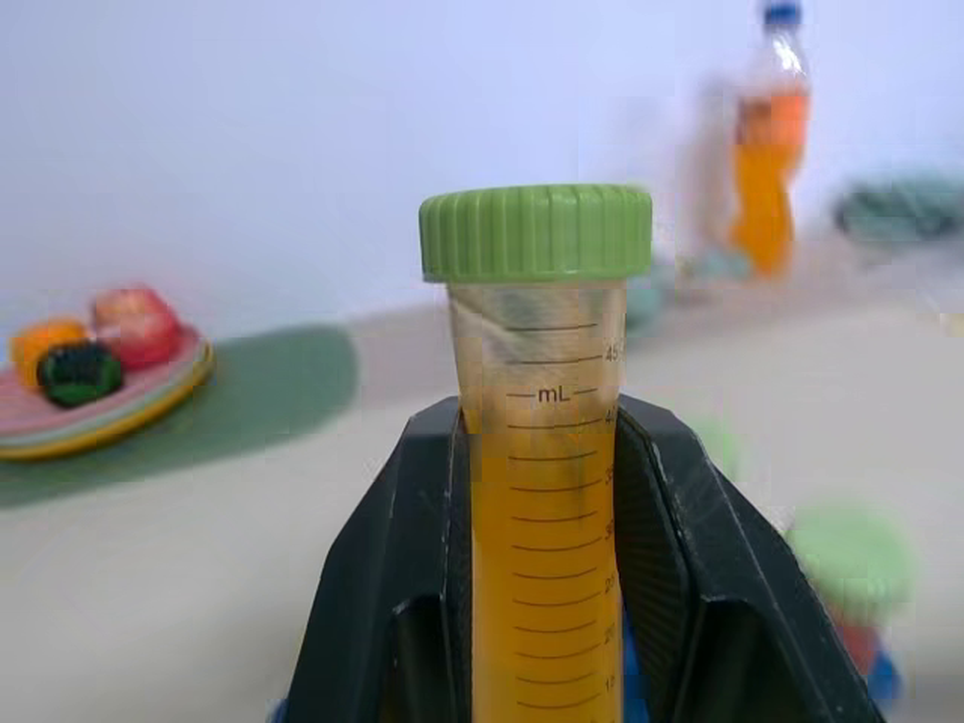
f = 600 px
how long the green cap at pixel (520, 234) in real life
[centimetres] Approximately 3.3 cm.
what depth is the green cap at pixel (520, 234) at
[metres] Approximately 0.078 m.
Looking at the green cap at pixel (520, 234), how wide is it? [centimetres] Approximately 1.2 cm.
